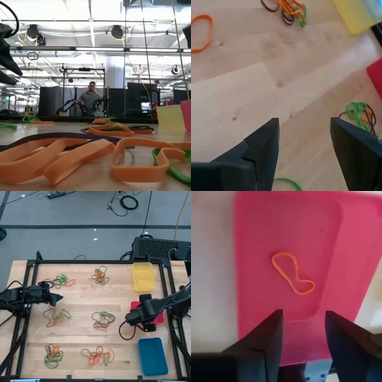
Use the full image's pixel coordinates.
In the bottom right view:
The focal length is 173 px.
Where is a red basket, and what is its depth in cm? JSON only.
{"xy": [278, 239], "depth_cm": 18.9}
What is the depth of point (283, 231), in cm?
18.6
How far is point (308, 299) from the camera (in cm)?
24.2
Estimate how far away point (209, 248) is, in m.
0.178
